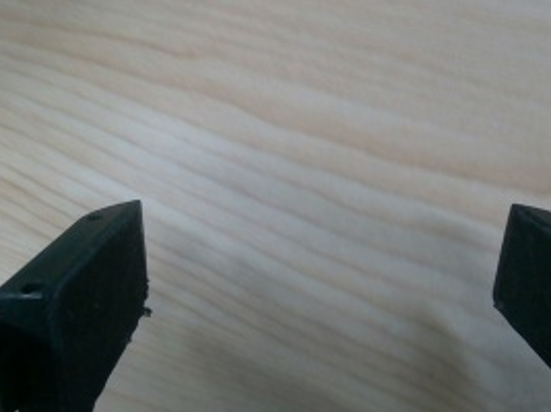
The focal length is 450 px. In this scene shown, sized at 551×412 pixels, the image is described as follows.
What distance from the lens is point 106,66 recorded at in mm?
165

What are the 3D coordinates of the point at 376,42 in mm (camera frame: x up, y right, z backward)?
(61, 38, -166)

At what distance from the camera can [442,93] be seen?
153mm

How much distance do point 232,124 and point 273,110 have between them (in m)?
0.015

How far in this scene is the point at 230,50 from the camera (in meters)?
0.167

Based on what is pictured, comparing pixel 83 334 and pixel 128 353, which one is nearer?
pixel 83 334

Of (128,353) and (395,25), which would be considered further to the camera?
(395,25)

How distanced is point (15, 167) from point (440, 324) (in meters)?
0.136

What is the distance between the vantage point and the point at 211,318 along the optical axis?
118mm

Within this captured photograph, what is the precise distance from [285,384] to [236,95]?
0.314 ft

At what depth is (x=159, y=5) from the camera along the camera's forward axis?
18.2 cm

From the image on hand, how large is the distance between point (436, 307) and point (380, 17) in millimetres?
115

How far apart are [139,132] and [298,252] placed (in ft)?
0.222

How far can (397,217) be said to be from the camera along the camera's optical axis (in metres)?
0.130

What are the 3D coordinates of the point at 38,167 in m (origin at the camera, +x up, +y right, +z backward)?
(0.012, -0.076, -0.144)

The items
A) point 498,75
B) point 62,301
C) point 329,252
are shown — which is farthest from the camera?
point 498,75

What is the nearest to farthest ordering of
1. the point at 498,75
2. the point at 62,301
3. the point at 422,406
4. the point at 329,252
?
the point at 62,301 < the point at 422,406 < the point at 329,252 < the point at 498,75

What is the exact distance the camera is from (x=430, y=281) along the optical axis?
121mm

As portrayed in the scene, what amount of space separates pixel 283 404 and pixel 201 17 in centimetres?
14.4

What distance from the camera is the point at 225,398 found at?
108 millimetres

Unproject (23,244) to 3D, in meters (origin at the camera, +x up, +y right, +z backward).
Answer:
(-0.011, -0.073, -0.130)

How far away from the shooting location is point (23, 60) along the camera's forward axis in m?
0.169

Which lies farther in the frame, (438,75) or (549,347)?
(438,75)
